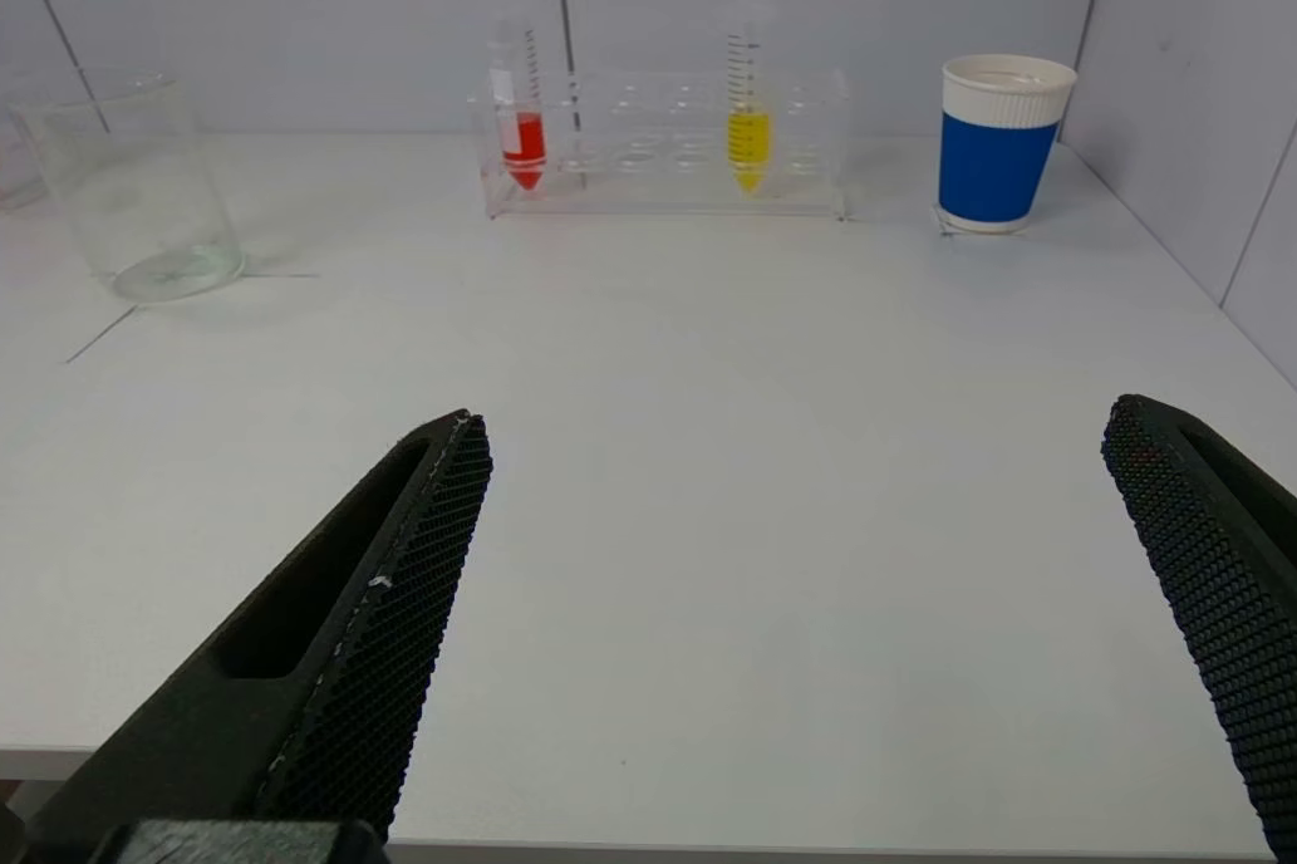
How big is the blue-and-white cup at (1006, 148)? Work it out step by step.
True size ≈ 10.9 cm
Opposite edges: (1003, 231), (1010, 55)
Size in pixels = √((1010 - 1003)² + (231 - 55)²) = 176 px
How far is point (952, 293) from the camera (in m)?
0.460
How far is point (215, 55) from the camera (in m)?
0.649
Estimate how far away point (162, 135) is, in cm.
41.0
